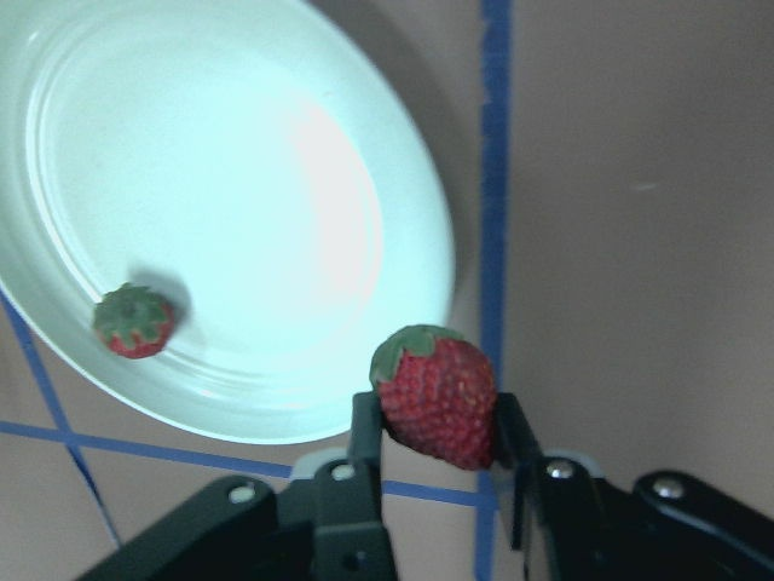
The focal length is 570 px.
Is the red strawberry seen at (431,378) more than 0.05 m wide, edge to edge?
(A) No
(B) Yes
Answer: A
From the camera, how far is the red strawberry seen at (431,378)?
(A) 0.568 m
(B) 0.134 m
(C) 1.171 m
(D) 0.276 m
Answer: B
